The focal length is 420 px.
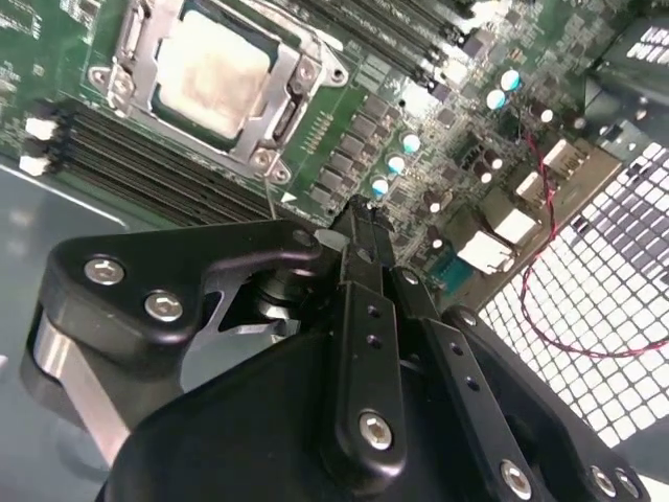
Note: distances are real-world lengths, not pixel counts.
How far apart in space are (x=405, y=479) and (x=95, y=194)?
0.216m

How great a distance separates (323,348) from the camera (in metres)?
0.084

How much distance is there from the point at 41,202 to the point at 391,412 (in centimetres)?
21.3

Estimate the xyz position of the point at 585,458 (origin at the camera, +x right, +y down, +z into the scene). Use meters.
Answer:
(0.049, 0.041, 0.080)

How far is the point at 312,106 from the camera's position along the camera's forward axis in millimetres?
193

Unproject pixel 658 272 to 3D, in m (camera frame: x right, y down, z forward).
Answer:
(0.108, 0.008, 0.136)

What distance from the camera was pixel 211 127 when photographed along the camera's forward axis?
19.2 centimetres

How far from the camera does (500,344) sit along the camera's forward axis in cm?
11.0

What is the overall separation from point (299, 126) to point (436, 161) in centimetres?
6.9

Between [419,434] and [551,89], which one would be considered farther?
[551,89]

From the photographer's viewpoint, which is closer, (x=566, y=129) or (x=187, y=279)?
(x=187, y=279)

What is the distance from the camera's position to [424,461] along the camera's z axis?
69 millimetres

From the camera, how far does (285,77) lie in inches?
7.11

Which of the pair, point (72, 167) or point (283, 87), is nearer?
point (283, 87)

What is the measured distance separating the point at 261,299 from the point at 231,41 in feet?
0.397

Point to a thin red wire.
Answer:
[552,218]

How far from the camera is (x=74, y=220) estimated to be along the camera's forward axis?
208 millimetres

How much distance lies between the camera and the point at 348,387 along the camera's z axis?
2.66 inches
